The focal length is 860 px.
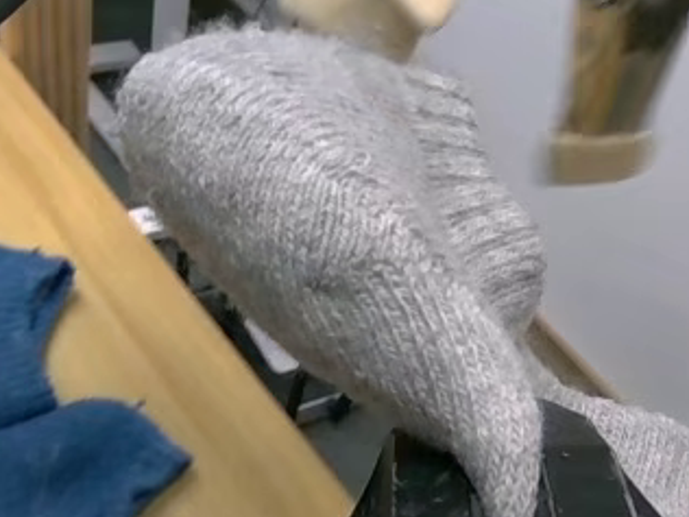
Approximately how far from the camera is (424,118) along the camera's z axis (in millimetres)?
110

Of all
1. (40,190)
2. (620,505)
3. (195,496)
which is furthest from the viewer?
(40,190)

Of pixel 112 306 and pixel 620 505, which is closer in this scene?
pixel 620 505

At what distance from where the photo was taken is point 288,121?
3.28 inches

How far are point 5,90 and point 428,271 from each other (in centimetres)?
42.9

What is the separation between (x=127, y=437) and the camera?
304 millimetres

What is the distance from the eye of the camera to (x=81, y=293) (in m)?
0.364

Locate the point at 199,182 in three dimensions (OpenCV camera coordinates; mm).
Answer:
(-14, -7, 83)

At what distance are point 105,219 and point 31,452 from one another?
13.7cm

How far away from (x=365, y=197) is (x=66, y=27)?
44.6cm

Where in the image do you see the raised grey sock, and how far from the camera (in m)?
(343, 232), 0.077 m

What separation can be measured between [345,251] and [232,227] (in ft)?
0.039

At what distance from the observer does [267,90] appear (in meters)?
0.086

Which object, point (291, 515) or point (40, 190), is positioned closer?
point (291, 515)

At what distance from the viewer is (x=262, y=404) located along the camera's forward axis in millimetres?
339

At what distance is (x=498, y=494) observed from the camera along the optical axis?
0.228ft

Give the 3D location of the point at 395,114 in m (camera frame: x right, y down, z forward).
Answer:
(0.006, -0.017, 0.103)

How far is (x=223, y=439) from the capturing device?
32.2 cm
